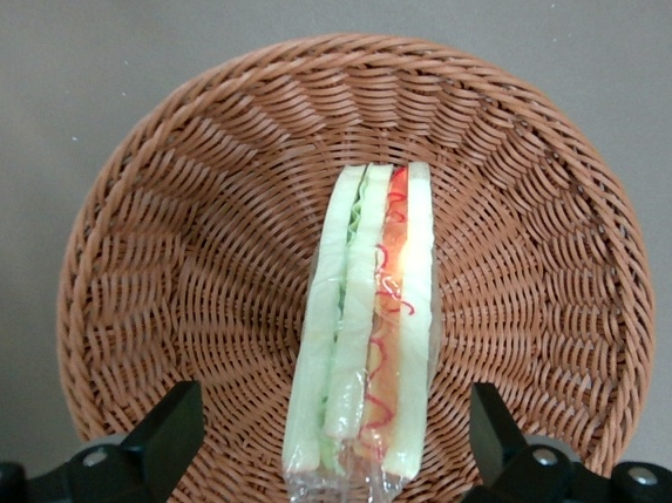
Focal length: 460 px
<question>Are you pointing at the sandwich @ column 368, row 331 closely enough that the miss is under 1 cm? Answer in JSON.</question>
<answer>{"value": false}</answer>
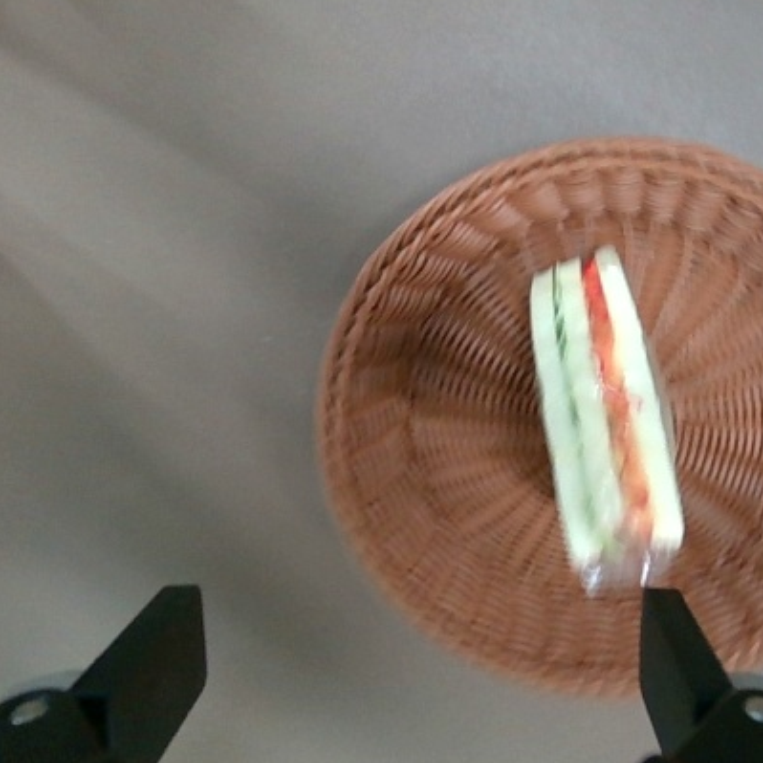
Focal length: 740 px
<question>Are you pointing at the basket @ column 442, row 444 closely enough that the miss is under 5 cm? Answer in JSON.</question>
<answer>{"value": true}</answer>
